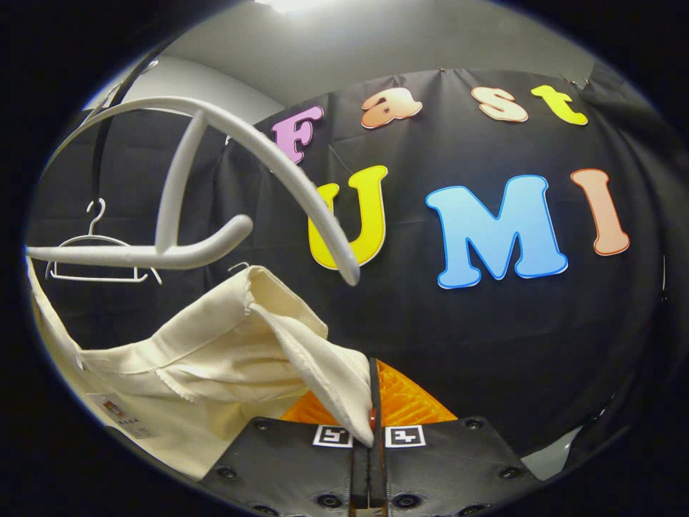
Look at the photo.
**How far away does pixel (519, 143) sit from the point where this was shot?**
42.1 cm

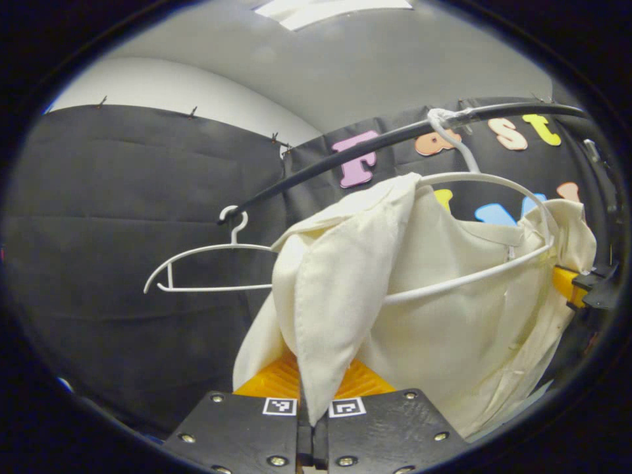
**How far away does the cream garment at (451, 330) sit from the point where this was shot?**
13.0 cm

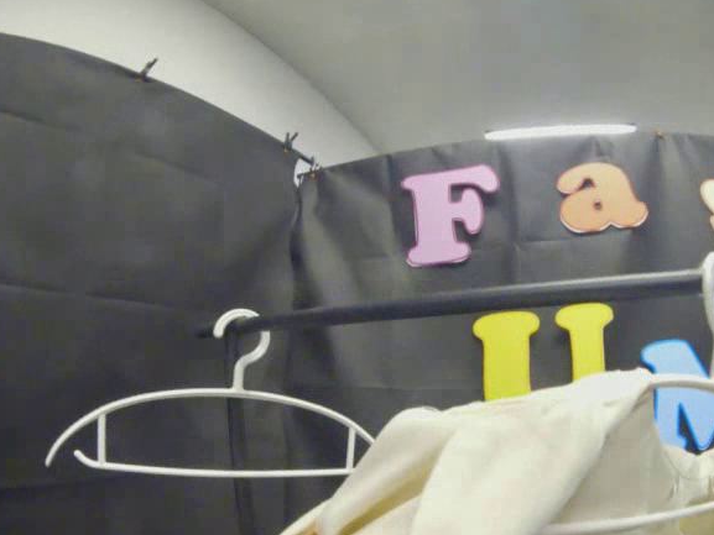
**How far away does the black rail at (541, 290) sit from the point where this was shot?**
24.9 cm

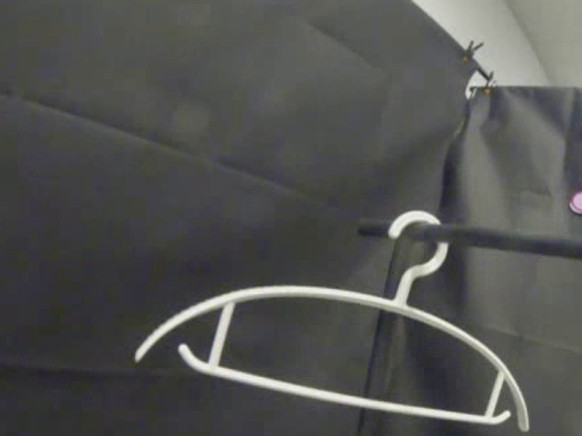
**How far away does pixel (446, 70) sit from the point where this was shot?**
124.8 cm

